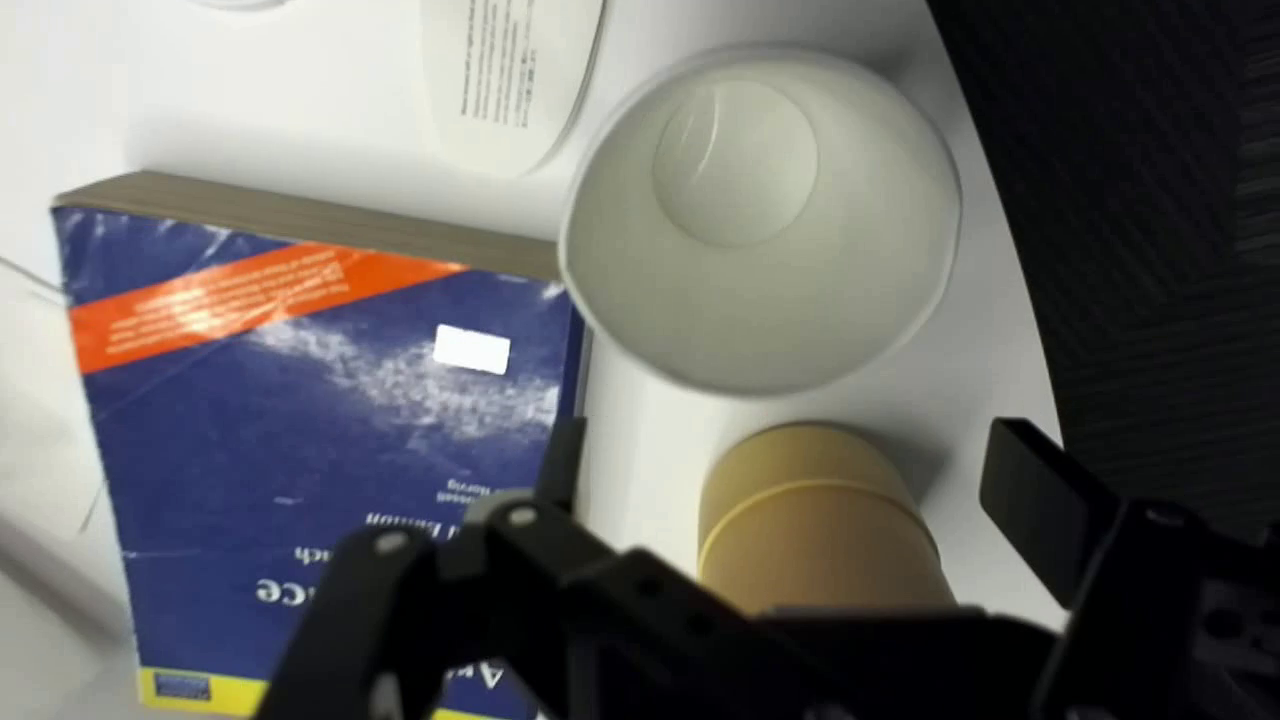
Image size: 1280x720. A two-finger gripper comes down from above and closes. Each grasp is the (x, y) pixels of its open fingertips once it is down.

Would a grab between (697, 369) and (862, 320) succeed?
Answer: No

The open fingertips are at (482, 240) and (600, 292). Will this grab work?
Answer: No

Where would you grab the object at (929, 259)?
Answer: [[541, 109], [661, 175]]

